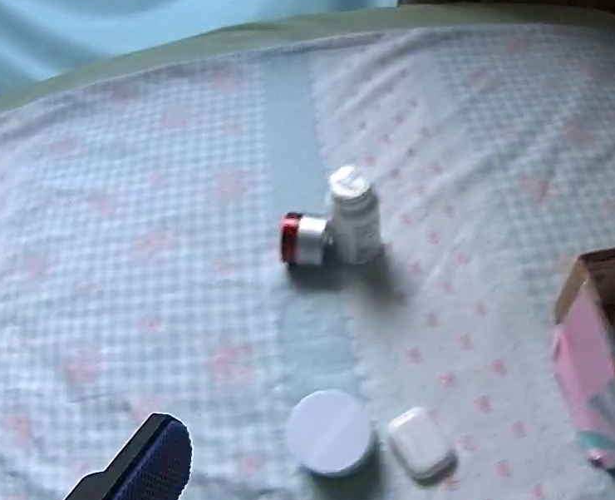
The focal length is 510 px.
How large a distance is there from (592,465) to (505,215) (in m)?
0.280

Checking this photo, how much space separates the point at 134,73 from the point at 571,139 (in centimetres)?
63.9

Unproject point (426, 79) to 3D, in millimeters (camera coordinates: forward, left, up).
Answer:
(662, -156, 236)

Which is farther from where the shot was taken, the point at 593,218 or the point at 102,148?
the point at 102,148

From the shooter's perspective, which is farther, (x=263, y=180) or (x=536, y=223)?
(x=263, y=180)

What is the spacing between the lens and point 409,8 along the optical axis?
77.2 centimetres

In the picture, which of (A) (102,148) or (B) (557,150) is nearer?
(B) (557,150)

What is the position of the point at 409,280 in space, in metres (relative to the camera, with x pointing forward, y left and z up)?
(0.504, -0.102, -0.030)

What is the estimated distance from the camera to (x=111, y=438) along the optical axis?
45.2cm

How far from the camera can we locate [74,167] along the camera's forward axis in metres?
0.662

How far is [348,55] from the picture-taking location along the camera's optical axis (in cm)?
70.2

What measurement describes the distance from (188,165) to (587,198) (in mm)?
485

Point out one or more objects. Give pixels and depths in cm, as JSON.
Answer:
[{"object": "upright white bottle", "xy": [356, 216], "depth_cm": 45.9}, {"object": "white earbud case", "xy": [422, 445], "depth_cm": 40.2}]

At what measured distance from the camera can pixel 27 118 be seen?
73.7 cm

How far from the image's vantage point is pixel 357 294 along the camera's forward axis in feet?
1.657

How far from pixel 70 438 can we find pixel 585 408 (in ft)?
1.616

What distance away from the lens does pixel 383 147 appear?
0.603 metres

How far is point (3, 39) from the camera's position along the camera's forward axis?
3.107 feet
